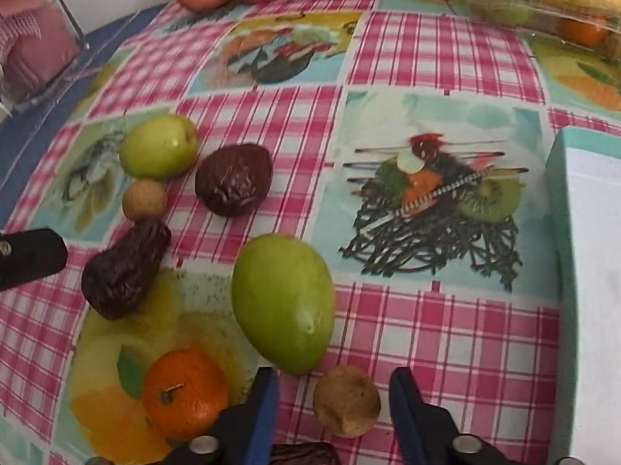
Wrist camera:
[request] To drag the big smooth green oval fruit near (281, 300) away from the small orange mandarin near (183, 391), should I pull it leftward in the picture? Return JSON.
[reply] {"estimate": "no"}
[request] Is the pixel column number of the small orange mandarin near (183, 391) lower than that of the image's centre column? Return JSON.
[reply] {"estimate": "yes"}
